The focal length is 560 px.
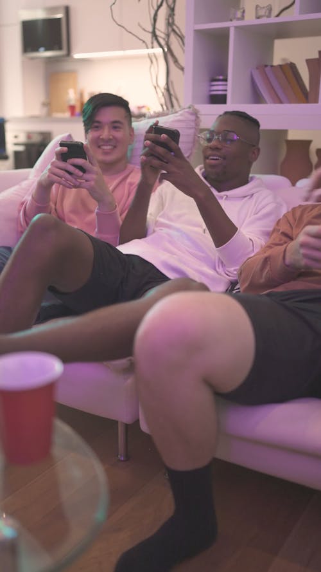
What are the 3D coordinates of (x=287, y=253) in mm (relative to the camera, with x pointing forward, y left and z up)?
(1319, -300, 76)

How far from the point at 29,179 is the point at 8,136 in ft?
12.2

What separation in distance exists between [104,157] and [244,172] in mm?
546

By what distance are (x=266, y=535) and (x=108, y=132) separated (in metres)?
1.50

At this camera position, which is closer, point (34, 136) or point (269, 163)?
point (269, 163)

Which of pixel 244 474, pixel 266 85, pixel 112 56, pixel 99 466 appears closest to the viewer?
pixel 99 466

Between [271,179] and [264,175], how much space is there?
0.07 metres

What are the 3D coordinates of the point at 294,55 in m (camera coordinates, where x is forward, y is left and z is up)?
(3.46, -0.83, 1.42)

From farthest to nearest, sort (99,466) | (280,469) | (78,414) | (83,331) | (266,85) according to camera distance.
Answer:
1. (266,85)
2. (78,414)
3. (280,469)
4. (83,331)
5. (99,466)

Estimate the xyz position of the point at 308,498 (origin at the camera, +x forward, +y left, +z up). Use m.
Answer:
(1.47, -0.39, -0.56)

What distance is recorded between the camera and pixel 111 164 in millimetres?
2170

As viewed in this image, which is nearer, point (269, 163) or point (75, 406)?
point (75, 406)

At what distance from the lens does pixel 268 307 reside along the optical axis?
3.73 feet

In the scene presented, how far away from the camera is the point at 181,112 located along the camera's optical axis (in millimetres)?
2246

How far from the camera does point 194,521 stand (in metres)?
1.09

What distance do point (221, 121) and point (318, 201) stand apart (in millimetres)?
733

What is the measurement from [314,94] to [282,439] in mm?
1915

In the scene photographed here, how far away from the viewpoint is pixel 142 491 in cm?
145

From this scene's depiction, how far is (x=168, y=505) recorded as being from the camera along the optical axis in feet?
4.57

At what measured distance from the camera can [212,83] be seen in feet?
9.71

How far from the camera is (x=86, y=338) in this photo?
1.06 metres

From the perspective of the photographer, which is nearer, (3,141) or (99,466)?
(99,466)

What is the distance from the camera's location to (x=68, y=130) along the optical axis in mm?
5230
